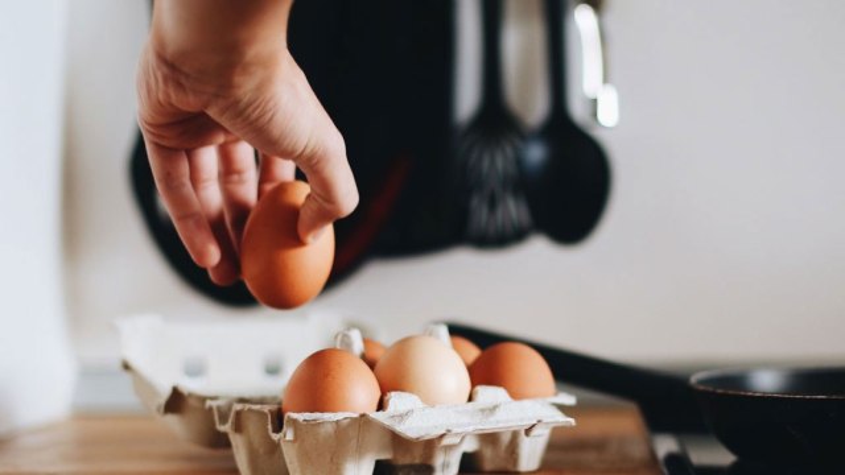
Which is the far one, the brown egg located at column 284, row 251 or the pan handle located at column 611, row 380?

the pan handle

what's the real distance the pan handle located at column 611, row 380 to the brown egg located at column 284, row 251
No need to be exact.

~9 inches

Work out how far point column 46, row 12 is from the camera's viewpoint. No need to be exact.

~38 inches

